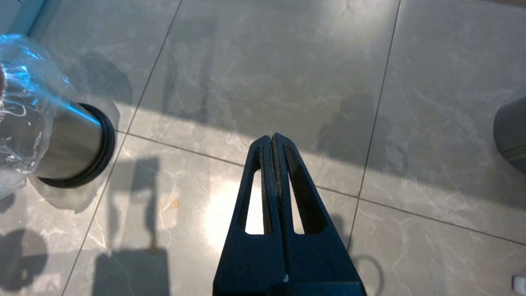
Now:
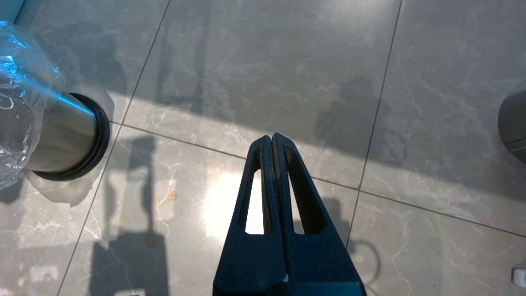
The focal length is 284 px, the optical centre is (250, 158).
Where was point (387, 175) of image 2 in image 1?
[385, 183]
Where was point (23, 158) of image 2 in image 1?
[33, 163]
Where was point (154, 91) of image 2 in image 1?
[159, 102]
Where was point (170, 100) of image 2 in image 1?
[174, 110]
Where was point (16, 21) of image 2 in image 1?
[29, 35]
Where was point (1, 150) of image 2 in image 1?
[12, 155]
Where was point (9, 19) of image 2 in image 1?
[22, 33]
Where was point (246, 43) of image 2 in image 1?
[248, 56]
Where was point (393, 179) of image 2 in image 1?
[392, 187]
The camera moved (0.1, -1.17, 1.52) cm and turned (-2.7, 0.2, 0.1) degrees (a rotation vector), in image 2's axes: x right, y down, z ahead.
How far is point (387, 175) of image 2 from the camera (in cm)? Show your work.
Same point in image 1: (385, 183)
Lens distortion: small
Corrected for the turn = (385, 183) rotated by (2.7, -0.2, -0.1) degrees = (383, 169)
Shift in y = 169 − 175 = -6 px, too small to triangulate
Estimated depth ≈ 61.9 cm
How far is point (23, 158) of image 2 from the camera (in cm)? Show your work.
Same point in image 1: (33, 163)
Lens distortion: small
Corrected for the turn = (33, 163) rotated by (2.7, -0.2, -0.1) degrees = (31, 150)
Shift in x = 31 − 23 = 8 px, too small to triangulate
Estimated depth ≈ 46.9 cm
